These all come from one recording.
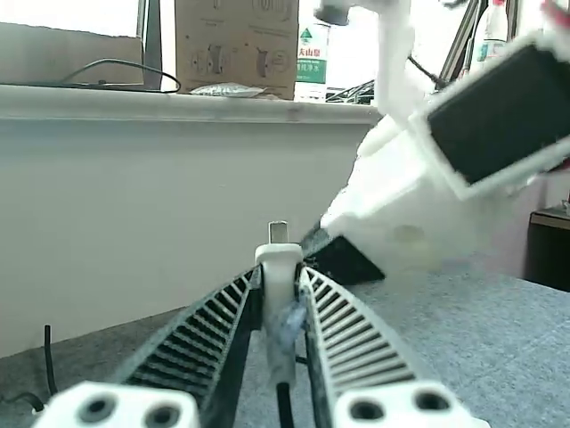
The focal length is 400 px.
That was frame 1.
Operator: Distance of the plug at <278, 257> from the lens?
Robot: 13.1 centimetres
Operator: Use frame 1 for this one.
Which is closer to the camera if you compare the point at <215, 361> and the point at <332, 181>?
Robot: the point at <215, 361>
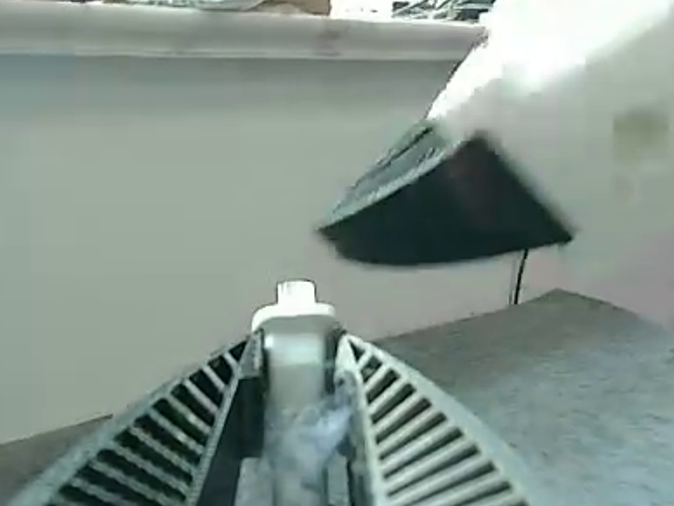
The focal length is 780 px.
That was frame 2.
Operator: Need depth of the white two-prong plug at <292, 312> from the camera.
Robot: 13.0 centimetres
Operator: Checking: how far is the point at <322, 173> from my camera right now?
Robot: 59.5 centimetres
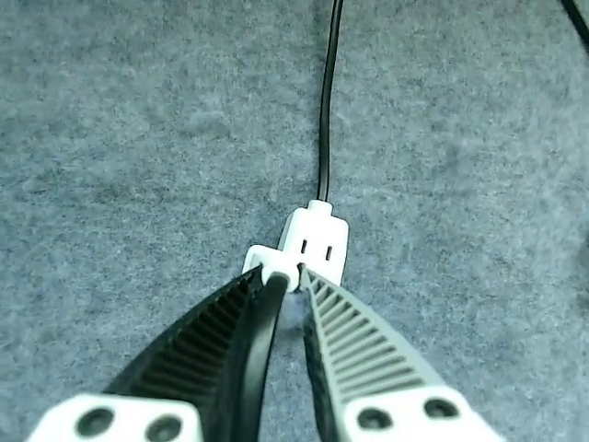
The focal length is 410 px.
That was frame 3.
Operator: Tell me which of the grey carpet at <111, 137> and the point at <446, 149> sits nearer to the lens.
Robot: the grey carpet at <111, 137>
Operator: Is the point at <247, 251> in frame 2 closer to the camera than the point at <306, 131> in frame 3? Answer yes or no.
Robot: no
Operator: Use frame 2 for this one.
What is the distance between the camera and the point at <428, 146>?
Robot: 14.2 centimetres
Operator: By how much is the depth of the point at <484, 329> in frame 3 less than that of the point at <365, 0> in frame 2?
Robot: 44.6 centimetres
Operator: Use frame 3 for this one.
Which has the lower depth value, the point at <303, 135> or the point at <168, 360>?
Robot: the point at <168, 360>
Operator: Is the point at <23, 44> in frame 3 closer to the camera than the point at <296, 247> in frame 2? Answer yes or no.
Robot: yes
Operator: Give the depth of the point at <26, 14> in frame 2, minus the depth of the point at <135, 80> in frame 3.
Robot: 21.3 centimetres
